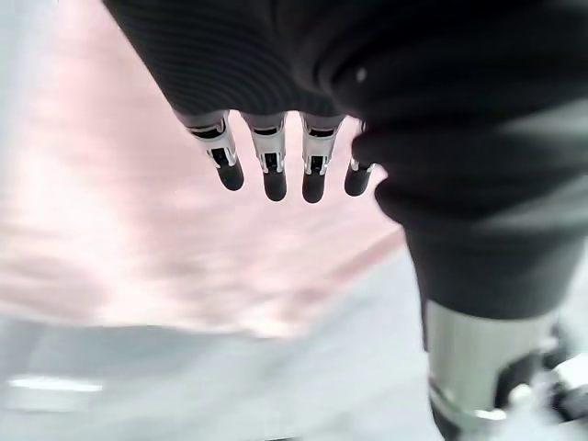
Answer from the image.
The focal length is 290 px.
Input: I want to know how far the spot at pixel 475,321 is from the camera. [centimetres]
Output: ~7 centimetres
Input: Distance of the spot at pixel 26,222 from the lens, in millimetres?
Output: ~280 millimetres
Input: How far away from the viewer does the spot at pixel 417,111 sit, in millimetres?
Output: ~54 millimetres
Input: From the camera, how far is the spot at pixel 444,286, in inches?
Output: ~3 inches
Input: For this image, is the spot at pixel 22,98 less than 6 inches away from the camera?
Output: no
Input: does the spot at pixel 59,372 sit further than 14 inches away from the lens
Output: yes
